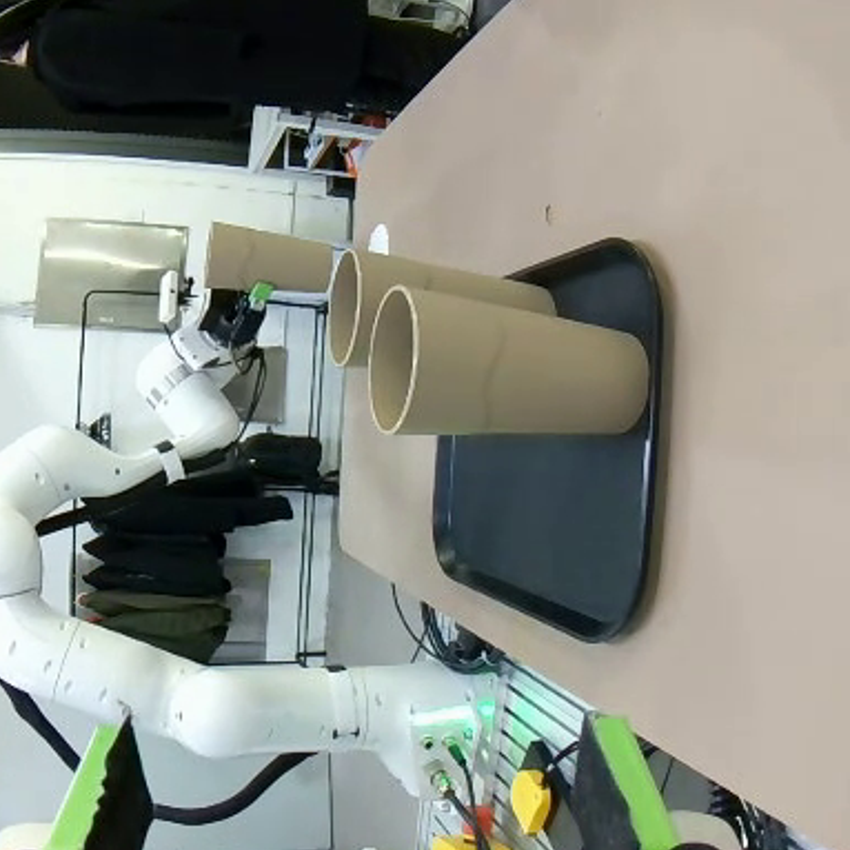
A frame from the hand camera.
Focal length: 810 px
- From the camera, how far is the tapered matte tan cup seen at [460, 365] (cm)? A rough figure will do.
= 42
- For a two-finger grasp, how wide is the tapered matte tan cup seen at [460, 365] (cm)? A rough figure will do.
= 7
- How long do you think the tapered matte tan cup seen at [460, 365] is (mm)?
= 171
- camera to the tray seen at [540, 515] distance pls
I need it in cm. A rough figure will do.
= 60
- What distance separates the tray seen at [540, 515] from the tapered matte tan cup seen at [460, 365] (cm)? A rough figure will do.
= 22
